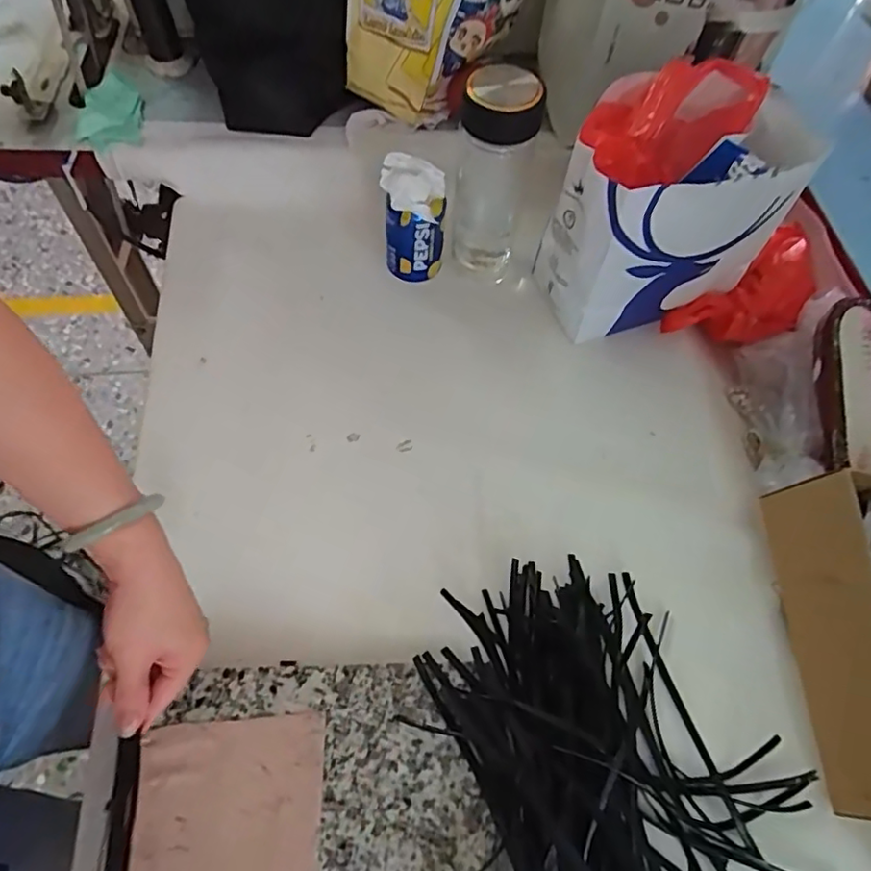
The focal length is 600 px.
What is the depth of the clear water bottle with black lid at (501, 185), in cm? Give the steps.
Endpoints: (511, 65), (470, 270)
Real size ≈ 22.1 cm
Size in pixels = √((511 - 470)² + (270 - 65)²) = 209 px
Distance from the camera = focal length · real size / size in pixels = 600 · 22.1 / 209 = 63.4 cm
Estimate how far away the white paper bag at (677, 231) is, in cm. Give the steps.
Endpoints: (540, 239), (823, 161)
Real size ≈ 30.2 cm
Size in pixels = √((823 - 540)² + (239 - 161)²) = 294 px
Distance from the camera = focal length · real size / size in pixels = 600 · 30.2 / 294 = 61.6 cm
